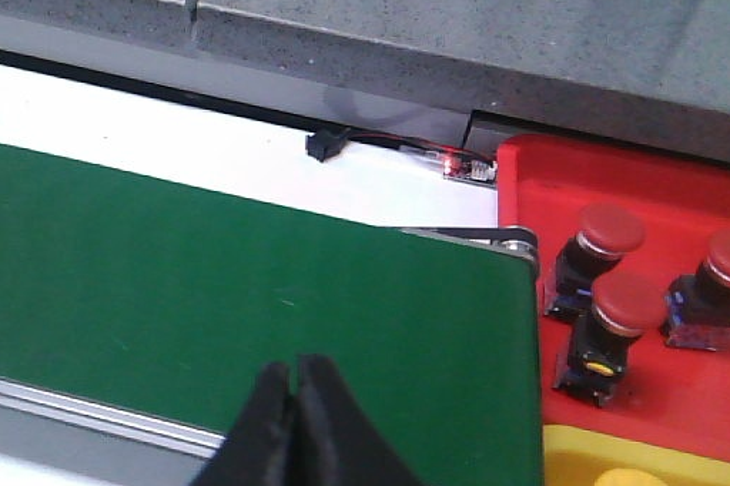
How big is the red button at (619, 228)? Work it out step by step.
Actual size ~ 3.5 cm
Endpoints: (581, 228), (643, 228)
Size in the image = 643 - 581 = 62 px
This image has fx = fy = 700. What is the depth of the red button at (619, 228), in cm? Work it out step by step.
Depth = focal length * actual size / size in the image = 700 * 3.5 / 62 = 39.5 cm
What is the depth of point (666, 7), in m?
0.591
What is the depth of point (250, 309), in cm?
35.1
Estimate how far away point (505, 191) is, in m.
0.498
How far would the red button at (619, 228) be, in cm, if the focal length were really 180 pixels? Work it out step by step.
Depth = focal length * actual size / size in the image = 180 * 3.5 / 62 = 10.2 cm
